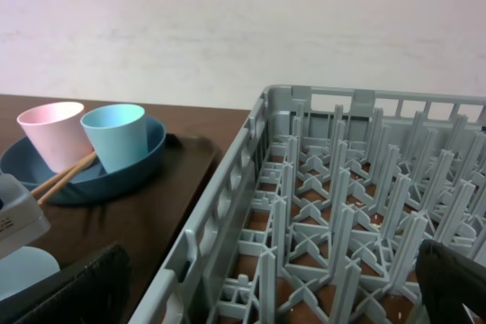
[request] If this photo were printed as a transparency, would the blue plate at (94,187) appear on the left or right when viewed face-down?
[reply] right
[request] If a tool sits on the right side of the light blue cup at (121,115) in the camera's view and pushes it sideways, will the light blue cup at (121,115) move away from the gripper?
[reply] yes
